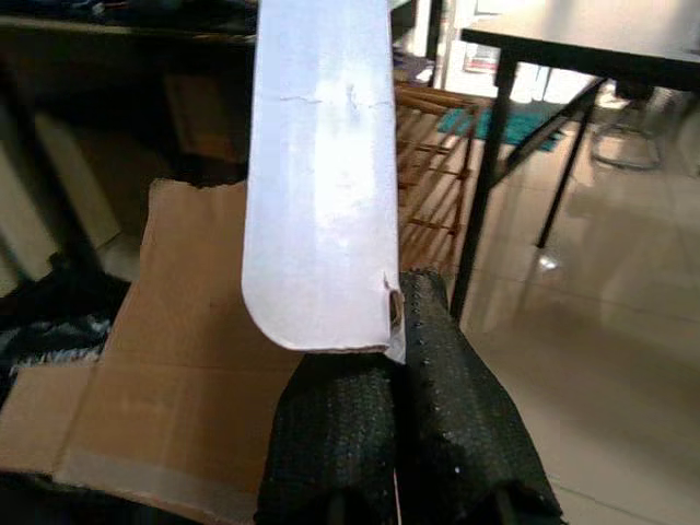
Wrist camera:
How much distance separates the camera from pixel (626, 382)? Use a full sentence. Pixel (626, 382) lies at roughly 0.880 m from the camera.
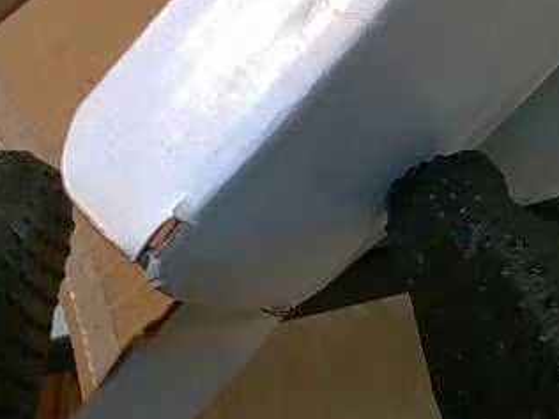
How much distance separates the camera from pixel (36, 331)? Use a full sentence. Pixel (36, 331) lies at roughly 0.079 m from the camera.
